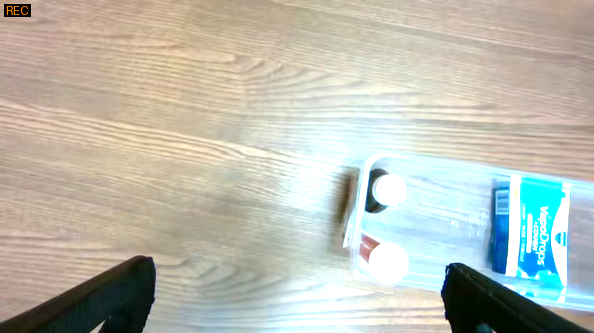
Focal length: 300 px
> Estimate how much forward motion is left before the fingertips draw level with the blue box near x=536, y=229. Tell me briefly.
I'd say 22.7 cm.
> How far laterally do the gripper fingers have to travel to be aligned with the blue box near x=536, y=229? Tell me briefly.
It's 29.5 cm right.
